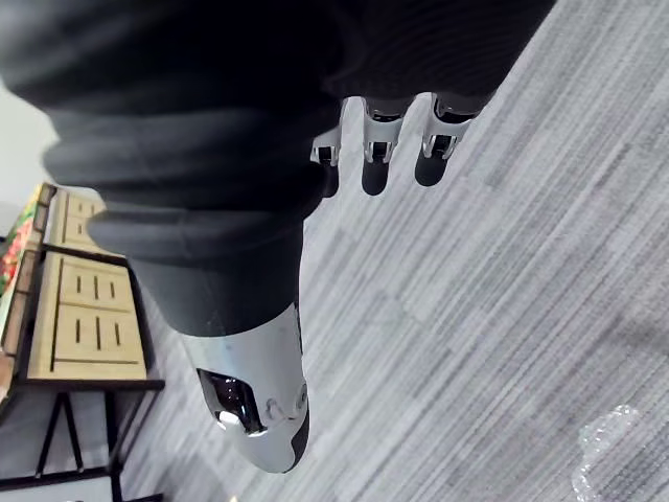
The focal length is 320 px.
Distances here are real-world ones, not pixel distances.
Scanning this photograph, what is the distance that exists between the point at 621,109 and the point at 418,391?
665 millimetres

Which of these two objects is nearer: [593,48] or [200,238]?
[200,238]

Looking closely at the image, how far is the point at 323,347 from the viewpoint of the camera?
3.003ft

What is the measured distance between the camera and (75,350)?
1631 millimetres

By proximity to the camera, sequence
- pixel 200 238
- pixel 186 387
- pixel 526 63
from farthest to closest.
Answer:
pixel 186 387, pixel 526 63, pixel 200 238

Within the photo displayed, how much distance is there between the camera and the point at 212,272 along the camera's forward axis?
2.54 inches

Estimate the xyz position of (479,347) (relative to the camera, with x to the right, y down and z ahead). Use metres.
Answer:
(0.304, 0.169, 0.624)

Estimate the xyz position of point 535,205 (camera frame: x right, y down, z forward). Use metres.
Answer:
(0.414, -0.113, 0.621)

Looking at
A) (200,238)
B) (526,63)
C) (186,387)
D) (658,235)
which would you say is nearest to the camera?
(200,238)

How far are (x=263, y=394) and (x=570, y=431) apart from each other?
2.043 feet

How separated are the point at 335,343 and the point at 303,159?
0.86 meters

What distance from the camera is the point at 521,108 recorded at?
697 mm

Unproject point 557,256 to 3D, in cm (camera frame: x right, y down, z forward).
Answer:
(42.2, -1.1, 57.2)

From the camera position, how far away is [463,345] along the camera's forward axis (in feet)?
2.12

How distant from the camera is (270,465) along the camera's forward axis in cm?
10.6

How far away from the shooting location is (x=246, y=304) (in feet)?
0.23

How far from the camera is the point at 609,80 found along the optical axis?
587 mm

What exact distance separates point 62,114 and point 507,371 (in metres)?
0.69

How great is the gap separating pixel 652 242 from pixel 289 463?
0.66m

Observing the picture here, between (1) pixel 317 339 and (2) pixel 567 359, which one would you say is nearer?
(2) pixel 567 359

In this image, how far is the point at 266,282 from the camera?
7.1 centimetres
